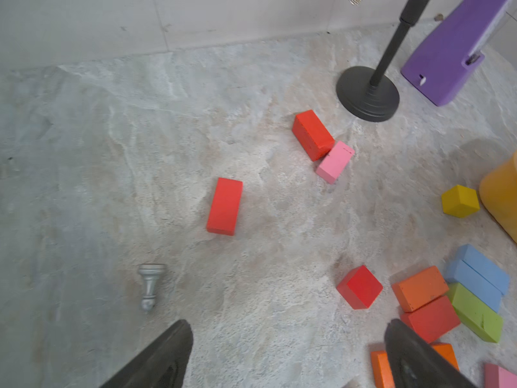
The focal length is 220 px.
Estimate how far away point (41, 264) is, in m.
0.200
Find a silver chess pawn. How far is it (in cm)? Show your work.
Pixel: (150, 285)
Endpoints: (151, 264), (151, 308)
Apparent span = 308 - 264 = 44 px
True span ≈ 3.8 cm
Depth = focal length × true span / apparent span = 220 × 3.8 / 44 = 19.0 cm
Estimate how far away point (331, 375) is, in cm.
20.4
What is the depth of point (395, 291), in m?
0.243
